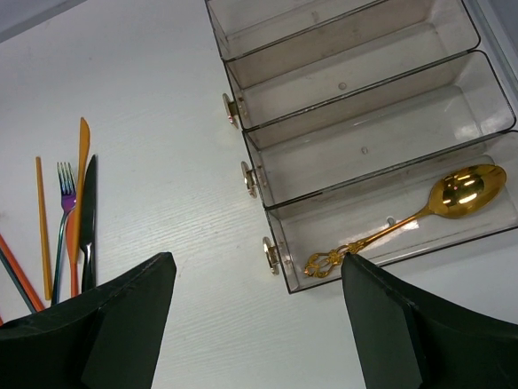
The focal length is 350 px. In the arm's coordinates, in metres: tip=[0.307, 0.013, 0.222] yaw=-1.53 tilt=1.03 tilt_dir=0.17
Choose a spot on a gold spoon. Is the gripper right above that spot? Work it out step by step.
Gold spoon: pixel (465, 191)
Going straight down, the gripper lands at: (304, 265)
Error right in the picture ≈ 0.148 m
Error up in the picture ≈ 0.064 m
Picture right, in the arm's axes = (cos(yaw), sin(yaw)) = (cos(-1.53), sin(-1.53)) = (0.041, -0.999)
Picture up, in the arm's axes = (-sin(yaw), cos(yaw)) = (0.999, 0.041)
Move = error right × picture right + error up × picture up = 0.148 × (0.041, -0.999) + 0.064 × (0.999, 0.041) = (0.070, -0.145) m
Goal = tip + move = (0.307, 0.013) + (0.070, -0.145) = (0.377, -0.132) m
Distance to move = √(0.070² + (-0.145)²) = 0.161 m
Lined up (within 0.02 m)? 0.161 ≥ 0.02, so no
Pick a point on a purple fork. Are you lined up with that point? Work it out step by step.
Purple fork: pixel (65, 169)
Going straight down, the gripper lands at: (304, 265)
Error right in the picture ≈ -0.301 m
Error up in the picture ≈ 0.123 m
Picture right, in the arm's axes = (cos(yaw), sin(yaw)) = (cos(-1.53), sin(-1.53)) = (0.041, -0.999)
Picture up, in the arm's axes = (-sin(yaw), cos(yaw)) = (0.999, 0.041)
Move = error right × picture right + error up × picture up = -0.301 × (0.041, -0.999) + 0.123 × (0.999, 0.041) = (0.111, 0.306) m
Goal = tip + move = (0.307, 0.013) + (0.111, 0.306) = (0.418, 0.319) m
Distance to move = √(0.111² + 0.306²) = 0.326 m
Lined up (within 0.02 m)? 0.326 ≥ 0.02, so no
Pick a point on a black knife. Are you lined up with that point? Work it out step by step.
Black knife: pixel (90, 184)
Going straight down, the gripper lands at: (304, 265)
Error right in the picture ≈ -0.261 m
Error up in the picture ≈ 0.101 m
Picture right, in the arm's axes = (cos(yaw), sin(yaw)) = (cos(-1.53), sin(-1.53)) = (0.041, -0.999)
Picture up, in the arm's axes = (-sin(yaw), cos(yaw)) = (0.999, 0.041)
Move = error right × picture right + error up × picture up = -0.261 × (0.041, -0.999) + 0.101 × (0.999, 0.041) = (0.090, 0.265) m
Goal = tip + move = (0.307, 0.013) + (0.090, 0.265) = (0.397, 0.278) m
Distance to move = √(0.090² + 0.265²) = 0.280 m
Lined up (within 0.02 m)? 0.280 ≥ 0.02, so no
